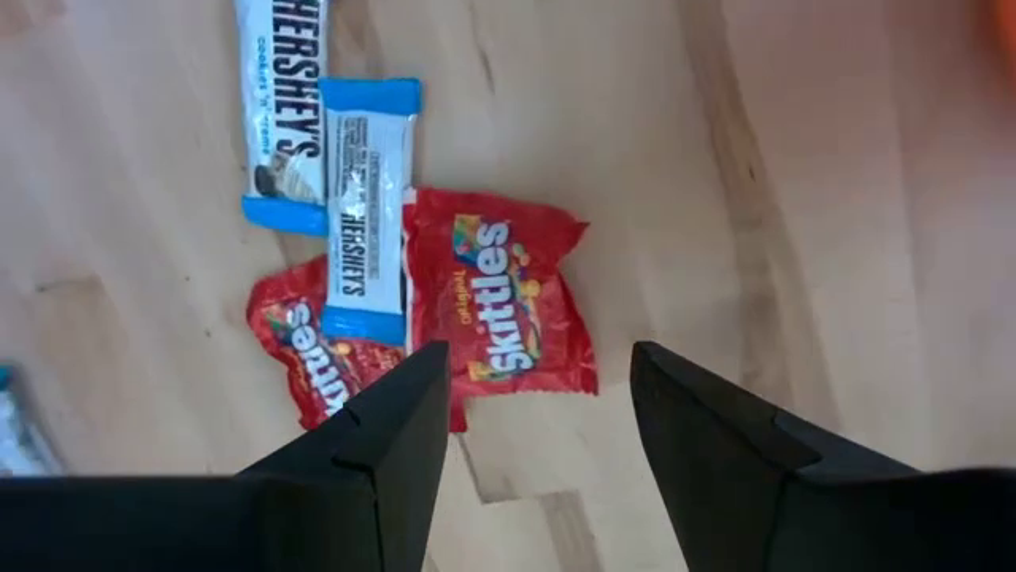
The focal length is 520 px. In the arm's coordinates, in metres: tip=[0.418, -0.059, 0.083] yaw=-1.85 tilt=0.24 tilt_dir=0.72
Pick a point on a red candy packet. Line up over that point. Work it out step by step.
Red candy packet: at (488, 245)
Going straight down, the gripper lands at: (581, 282)
Gap right in the image ≈ -0.029 m
Gap up in the image ≈ 0.015 m
Image right, in the arm's axes = (cos(yaw), sin(yaw)) = (cos(-1.85), sin(-1.85)) = (-0.276, -0.961)
Image up, in the arm's axes = (-sin(yaw), cos(yaw)) = (0.961, -0.276)
Move = gap right × image right + gap up × image up = -0.029 × (-0.276, -0.961) + 0.015 × (0.961, -0.276) = (0.022, 0.024) m
Goal = tip + move = (0.418, -0.059) + (0.022, 0.024) = (0.440, -0.035) m
Length of the move = √(0.022² + 0.024²) = 0.033 m
Lined up before the move (within 0.02 m)? 0.033 ≥ 0.02, so no
